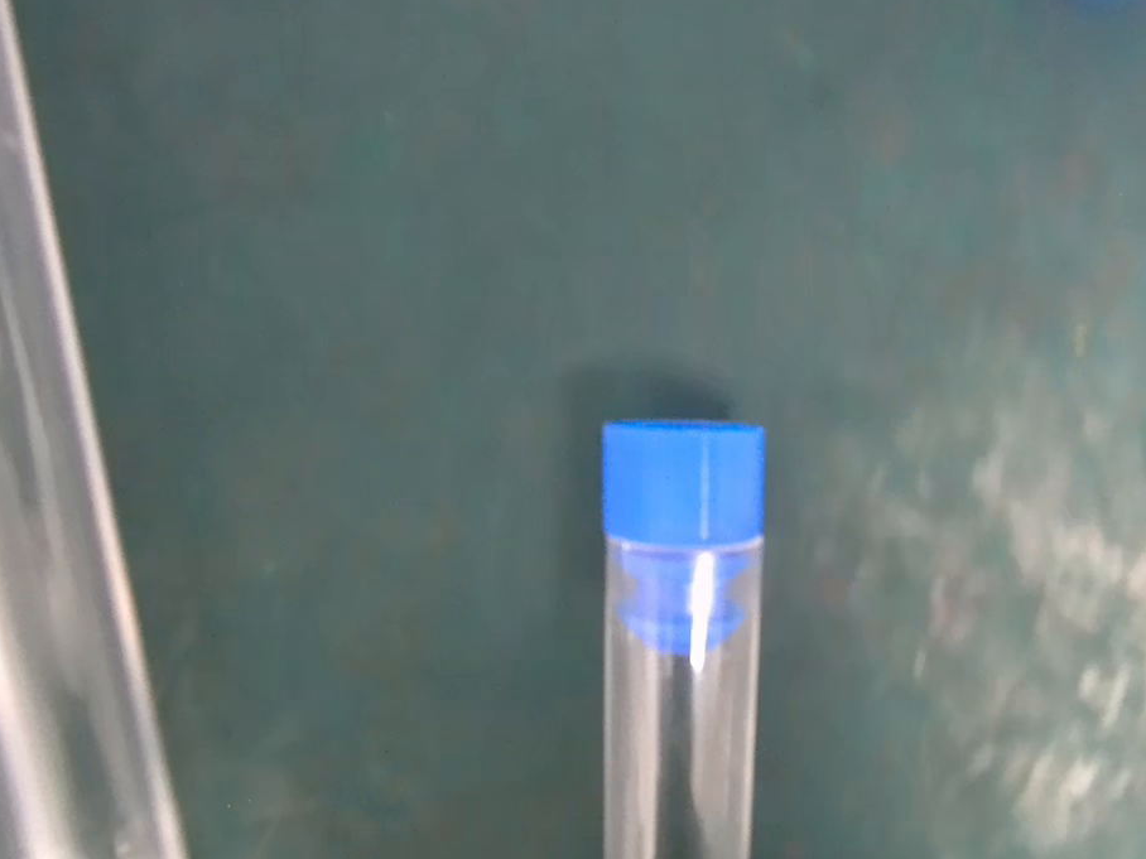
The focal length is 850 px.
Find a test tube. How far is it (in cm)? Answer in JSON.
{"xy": [687, 473], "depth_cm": 7.6}
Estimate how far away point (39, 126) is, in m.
0.086
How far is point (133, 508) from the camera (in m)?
0.092
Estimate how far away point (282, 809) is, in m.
0.096
